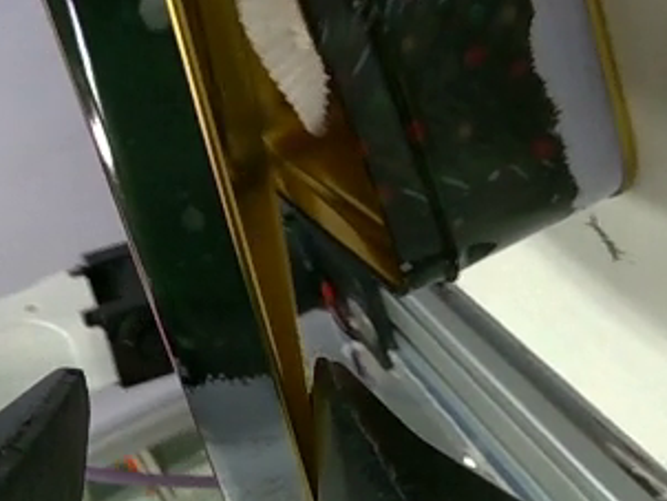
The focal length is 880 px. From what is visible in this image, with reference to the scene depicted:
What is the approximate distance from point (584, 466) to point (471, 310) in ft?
0.295

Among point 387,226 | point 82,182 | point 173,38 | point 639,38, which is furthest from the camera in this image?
point 82,182

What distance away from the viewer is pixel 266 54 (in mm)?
173

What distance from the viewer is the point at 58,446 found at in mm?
103

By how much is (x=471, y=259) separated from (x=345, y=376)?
70mm

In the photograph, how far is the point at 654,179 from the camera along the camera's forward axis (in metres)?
0.182

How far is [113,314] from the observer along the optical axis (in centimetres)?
49.9

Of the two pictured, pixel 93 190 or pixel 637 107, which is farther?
pixel 93 190

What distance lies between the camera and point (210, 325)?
128mm

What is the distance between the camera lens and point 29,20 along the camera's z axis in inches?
28.11

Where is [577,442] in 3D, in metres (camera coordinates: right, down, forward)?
(0.082, 0.066, 0.308)

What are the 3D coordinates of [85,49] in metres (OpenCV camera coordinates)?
(-0.033, -0.026, 0.112)

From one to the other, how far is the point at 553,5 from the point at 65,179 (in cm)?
67.1

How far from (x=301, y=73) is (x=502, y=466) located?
27.1 cm

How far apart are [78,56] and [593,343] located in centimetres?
17.7

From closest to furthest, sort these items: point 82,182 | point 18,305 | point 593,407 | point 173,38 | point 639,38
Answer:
point 173,38
point 639,38
point 593,407
point 18,305
point 82,182

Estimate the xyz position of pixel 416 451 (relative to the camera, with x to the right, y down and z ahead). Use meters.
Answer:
(0.009, 0.023, 0.103)

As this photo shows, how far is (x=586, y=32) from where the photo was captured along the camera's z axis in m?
0.185

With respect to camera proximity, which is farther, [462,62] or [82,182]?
[82,182]

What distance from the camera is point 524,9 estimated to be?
0.180 m

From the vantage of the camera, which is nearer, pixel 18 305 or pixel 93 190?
pixel 18 305

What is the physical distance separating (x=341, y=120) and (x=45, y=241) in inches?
26.76

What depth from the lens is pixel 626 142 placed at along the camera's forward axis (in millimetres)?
189
